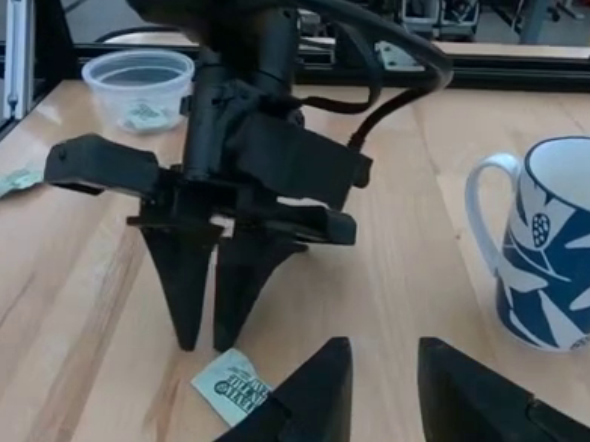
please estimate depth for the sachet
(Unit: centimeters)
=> I'd say 26.6 centimeters.
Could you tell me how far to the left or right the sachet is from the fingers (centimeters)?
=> For the sachet: 6.7 centimeters to the left.
